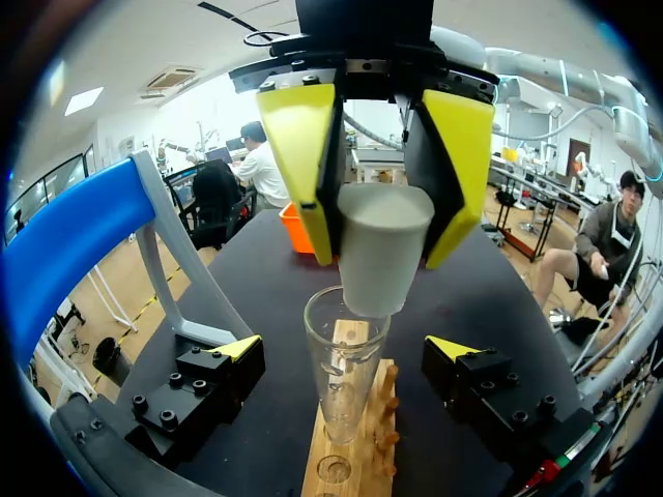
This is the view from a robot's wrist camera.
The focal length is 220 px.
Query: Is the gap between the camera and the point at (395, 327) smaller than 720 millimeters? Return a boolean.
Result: true
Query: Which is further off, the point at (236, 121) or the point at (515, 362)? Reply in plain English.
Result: The point at (236, 121) sits farther back.
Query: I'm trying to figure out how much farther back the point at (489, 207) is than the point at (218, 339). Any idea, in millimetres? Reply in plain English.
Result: The point at (489, 207) sits 2600 millimeters further back.
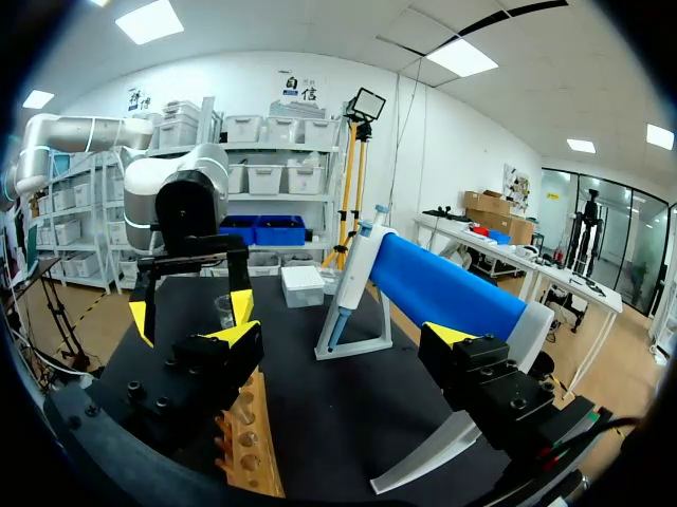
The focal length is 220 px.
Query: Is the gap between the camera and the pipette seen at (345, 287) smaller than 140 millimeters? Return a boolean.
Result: false
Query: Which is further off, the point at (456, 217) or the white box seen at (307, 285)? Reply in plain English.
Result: The point at (456, 217) sits farther back.
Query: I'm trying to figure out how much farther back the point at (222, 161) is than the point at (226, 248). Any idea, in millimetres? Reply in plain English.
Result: The point at (222, 161) sits 125 millimeters further back.
